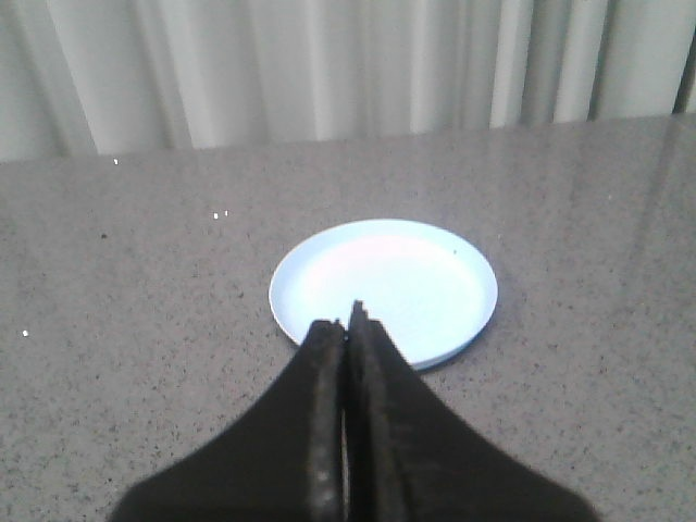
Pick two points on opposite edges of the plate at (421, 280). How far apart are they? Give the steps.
True size ≈ 18.4 cm
Opposite edges: (278, 266), (493, 311)
Size in the image = √((493 - 278)² + (311 - 266)²) = 220 px
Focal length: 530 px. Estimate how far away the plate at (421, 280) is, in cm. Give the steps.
Distance from the camera = focal length × true size / size in the image = 530 × 18.4 / 220 = 44.3 cm
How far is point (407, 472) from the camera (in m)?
0.064
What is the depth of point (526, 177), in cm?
60.3
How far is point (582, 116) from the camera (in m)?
0.733
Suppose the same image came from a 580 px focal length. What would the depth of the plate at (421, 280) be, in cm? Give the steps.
Distance from the camera = focal length × true size / size in the image = 580 × 18.4 / 220 = 48.5 cm
